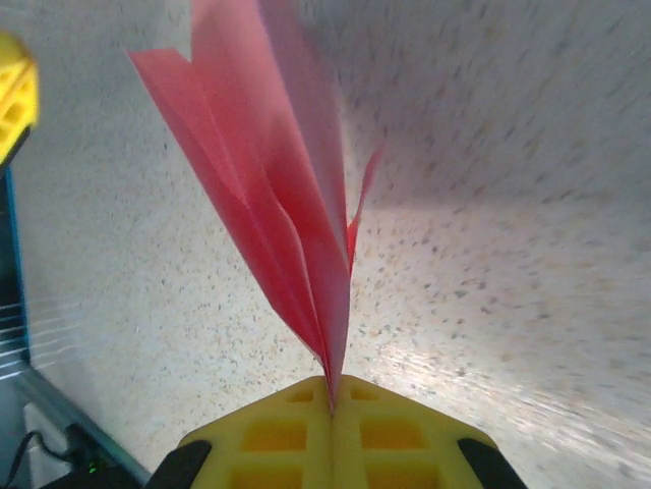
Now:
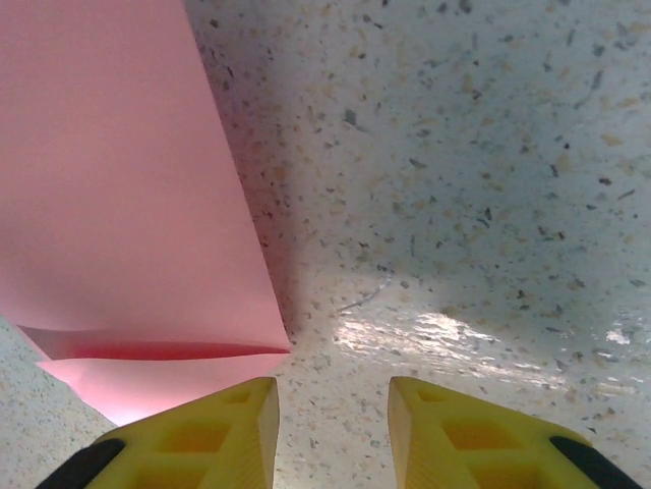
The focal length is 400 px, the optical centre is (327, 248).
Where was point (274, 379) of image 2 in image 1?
on the gripper
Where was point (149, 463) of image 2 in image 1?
on the gripper
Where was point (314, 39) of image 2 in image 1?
out of view
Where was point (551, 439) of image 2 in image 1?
on the gripper
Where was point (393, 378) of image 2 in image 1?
on the gripper
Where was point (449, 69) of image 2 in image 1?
out of view
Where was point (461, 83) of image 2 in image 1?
out of view
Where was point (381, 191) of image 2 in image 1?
out of view
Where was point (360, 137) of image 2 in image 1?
out of view
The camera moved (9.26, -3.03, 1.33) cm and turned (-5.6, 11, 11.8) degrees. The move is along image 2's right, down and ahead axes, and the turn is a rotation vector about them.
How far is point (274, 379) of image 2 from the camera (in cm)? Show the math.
In image 1: it moves with the camera, so can't triangulate
Depth by eye ~ 9.0 cm
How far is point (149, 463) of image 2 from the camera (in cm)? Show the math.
In image 1: it moves with the camera, so can't triangulate
Depth by eye ~ 5.8 cm
